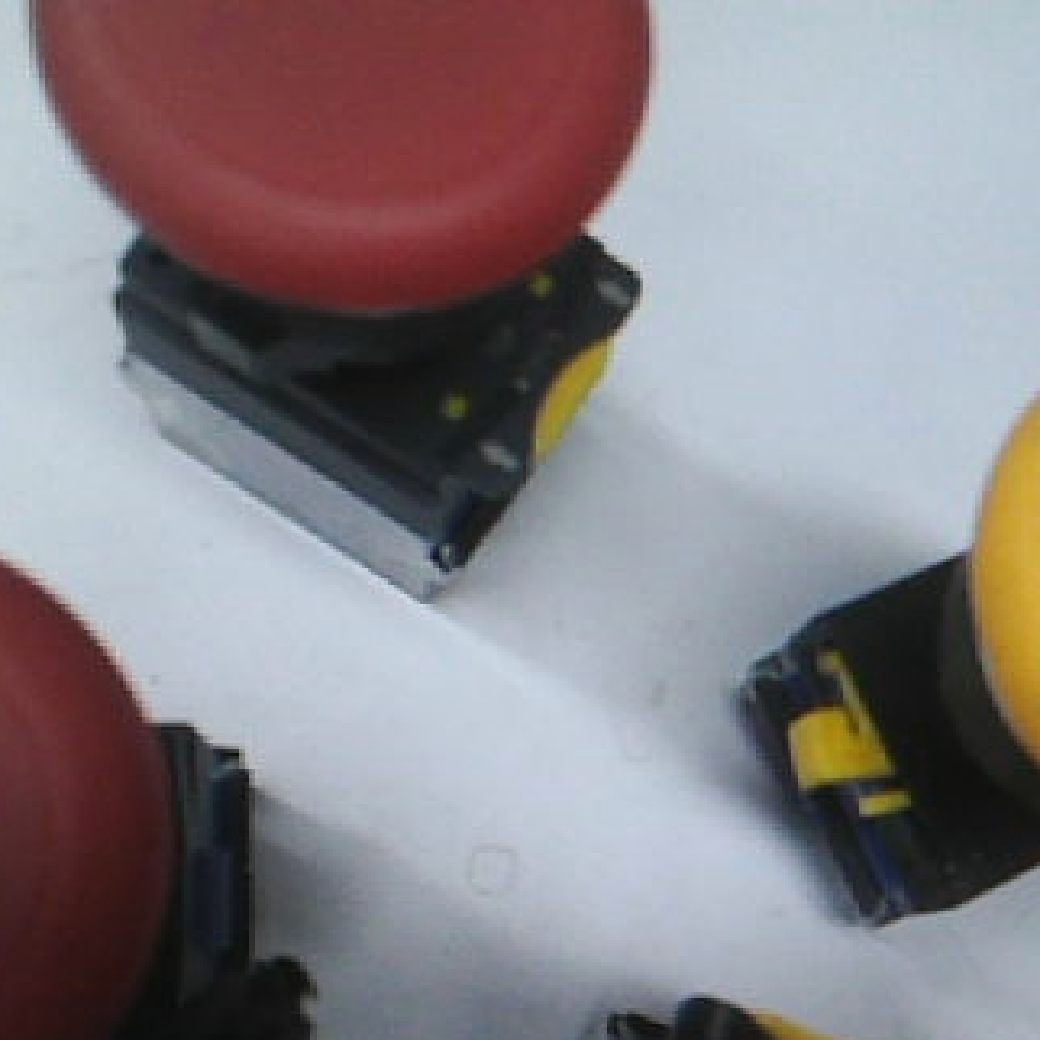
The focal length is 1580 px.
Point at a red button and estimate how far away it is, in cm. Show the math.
Pixel: (331, 153)
Opposite edges: (85, 155), (624, 155)
Size in the image = 624 - 85 = 539 px
True size ≈ 3.3 cm
Depth = focal length · true size / size in the image = 1580 · 3.3 / 539 = 9.7 cm
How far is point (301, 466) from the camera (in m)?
0.146
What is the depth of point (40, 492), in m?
0.163
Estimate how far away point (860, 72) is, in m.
0.191
